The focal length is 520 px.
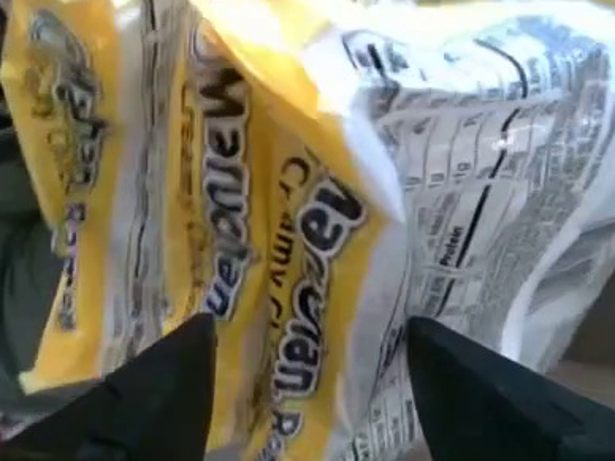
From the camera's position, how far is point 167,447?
7.2 centimetres

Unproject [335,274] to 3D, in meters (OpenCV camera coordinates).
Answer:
(0.005, 0.008, 0.095)

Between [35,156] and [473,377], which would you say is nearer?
[473,377]

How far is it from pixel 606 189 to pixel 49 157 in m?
0.128

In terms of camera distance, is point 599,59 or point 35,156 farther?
point 35,156

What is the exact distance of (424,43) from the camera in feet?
0.298

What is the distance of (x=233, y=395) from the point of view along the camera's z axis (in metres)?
0.119

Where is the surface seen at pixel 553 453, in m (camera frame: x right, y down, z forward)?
(0.028, 0.026, 0.060)

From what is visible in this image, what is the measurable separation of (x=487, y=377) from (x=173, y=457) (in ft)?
0.159

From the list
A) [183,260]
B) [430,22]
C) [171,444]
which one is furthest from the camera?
[183,260]

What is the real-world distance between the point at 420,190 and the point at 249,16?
0.042 metres

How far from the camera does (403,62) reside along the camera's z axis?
8.7 centimetres

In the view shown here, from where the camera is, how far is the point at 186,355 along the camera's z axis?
0.083 meters

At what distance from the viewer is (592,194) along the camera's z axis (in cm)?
11.1

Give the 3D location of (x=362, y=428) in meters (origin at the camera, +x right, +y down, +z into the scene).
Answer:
(0.012, 0.044, 0.113)

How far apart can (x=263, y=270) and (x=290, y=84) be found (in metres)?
0.040

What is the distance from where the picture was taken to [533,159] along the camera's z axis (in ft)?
0.326

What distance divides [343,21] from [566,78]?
0.137ft

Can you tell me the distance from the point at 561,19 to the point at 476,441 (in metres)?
0.080

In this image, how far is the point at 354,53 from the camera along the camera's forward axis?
0.282ft

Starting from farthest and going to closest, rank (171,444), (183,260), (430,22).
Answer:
1. (183,260)
2. (430,22)
3. (171,444)

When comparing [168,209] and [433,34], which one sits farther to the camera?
[168,209]

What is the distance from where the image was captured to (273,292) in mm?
104
